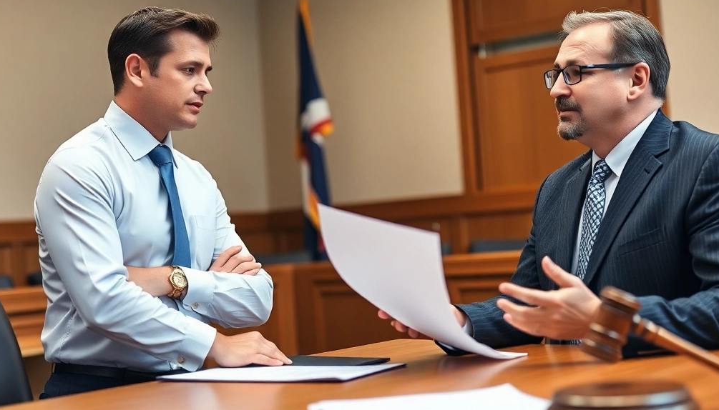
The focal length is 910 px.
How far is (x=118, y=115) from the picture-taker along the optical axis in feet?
8.06

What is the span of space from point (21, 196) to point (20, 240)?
1.04 ft

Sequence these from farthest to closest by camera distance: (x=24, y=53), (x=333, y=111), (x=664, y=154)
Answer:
(x=333, y=111) > (x=24, y=53) > (x=664, y=154)

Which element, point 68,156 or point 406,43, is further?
point 406,43

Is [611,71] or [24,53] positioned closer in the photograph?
[611,71]

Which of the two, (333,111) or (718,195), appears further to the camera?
(333,111)

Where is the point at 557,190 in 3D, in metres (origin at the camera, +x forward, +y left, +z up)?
(2.32, -0.50, 0.04)

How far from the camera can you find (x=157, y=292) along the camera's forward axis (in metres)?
2.23

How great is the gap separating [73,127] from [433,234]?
6020 mm

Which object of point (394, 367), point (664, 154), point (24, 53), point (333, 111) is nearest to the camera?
point (394, 367)

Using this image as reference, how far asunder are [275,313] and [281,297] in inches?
4.2

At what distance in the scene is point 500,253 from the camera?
4851 mm

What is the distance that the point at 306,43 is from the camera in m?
7.23

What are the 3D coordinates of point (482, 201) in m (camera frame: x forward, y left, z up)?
(7.01, -0.94, 0.02)

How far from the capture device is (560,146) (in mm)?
6685

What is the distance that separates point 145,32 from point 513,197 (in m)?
4.74

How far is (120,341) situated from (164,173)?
487 millimetres

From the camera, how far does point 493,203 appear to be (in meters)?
6.96

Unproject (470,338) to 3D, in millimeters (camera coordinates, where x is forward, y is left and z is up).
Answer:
(1633, -197, -239)

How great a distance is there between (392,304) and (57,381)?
1.01 metres

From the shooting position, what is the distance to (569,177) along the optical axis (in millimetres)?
2325

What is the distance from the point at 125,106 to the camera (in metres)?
2.51

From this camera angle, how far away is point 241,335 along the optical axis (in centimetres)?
201
